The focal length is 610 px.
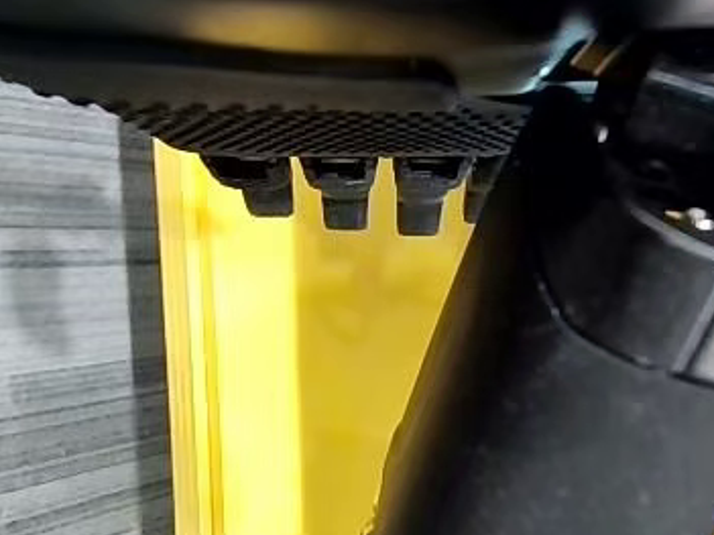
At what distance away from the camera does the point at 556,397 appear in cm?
6.3

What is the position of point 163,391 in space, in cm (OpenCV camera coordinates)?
(-20.7, 13.5, 68.7)

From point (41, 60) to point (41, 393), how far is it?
62.4 centimetres

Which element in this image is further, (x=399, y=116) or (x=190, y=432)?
(x=190, y=432)

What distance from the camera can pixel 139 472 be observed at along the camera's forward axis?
676 mm

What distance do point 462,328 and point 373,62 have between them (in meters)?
0.031

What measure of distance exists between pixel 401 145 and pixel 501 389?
4.3 centimetres

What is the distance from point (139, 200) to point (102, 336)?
0.469ft

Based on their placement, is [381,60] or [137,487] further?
[137,487]

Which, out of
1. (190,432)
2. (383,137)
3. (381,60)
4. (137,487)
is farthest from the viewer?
(137,487)

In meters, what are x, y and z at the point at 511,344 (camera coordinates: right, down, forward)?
(0.017, 0.008, 0.064)

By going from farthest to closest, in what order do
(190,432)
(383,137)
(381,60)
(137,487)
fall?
(137,487), (190,432), (383,137), (381,60)

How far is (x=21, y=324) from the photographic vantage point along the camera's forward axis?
596 millimetres

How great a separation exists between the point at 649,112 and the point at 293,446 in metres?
0.529

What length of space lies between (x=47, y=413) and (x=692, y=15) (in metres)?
0.668

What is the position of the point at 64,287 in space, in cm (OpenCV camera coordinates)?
(-27.9, 2.0, 61.7)

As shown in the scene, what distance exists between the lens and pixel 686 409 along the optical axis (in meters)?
0.060

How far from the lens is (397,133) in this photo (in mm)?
87

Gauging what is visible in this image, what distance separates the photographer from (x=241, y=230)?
50.7cm

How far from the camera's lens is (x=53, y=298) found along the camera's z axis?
2.009 ft

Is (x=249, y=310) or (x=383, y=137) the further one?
(x=249, y=310)

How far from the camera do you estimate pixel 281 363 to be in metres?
0.539

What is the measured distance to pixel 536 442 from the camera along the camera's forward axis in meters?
0.066
